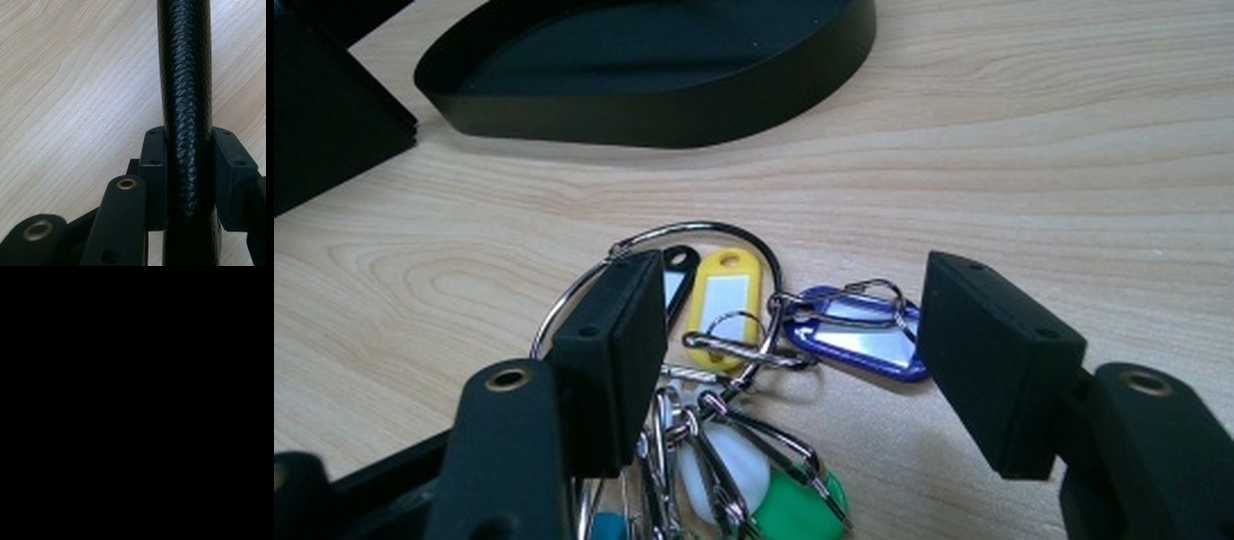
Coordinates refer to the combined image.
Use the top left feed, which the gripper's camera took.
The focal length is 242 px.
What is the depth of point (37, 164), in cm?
19.0
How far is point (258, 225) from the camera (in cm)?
6.6
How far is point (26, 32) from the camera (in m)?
0.207
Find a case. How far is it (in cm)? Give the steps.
Position in the image: (184, 83)
Endpoints: (166, 133), (211, 132)
Span in pixels = sqrt((211 - 166)**2 + (133 - 132)**2) = 45 px
Physical span ~ 1.8 cm
Depth = focal length * physical span / span in pixels = 242 * 1.8 / 45 = 9.7 cm
